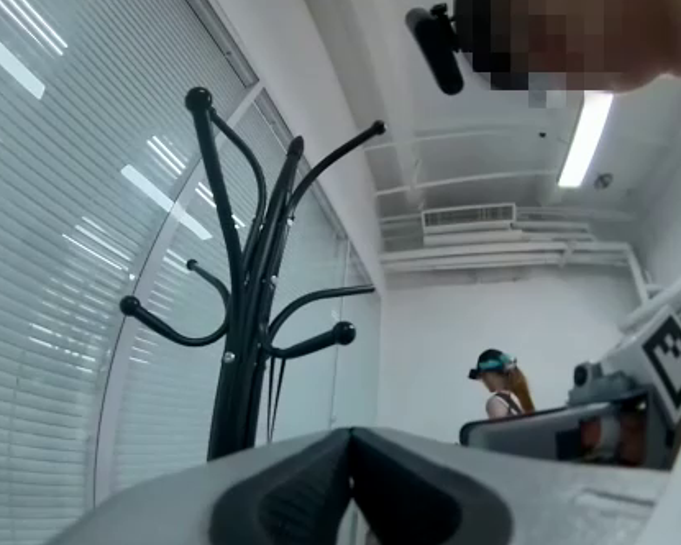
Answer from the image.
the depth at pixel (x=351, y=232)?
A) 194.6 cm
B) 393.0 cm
A
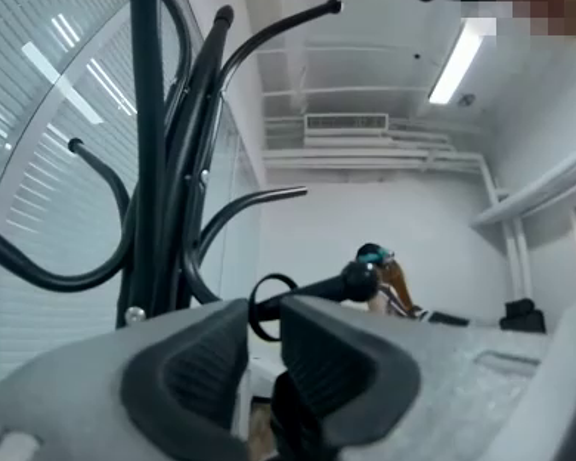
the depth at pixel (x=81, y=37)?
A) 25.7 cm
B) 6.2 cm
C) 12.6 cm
A
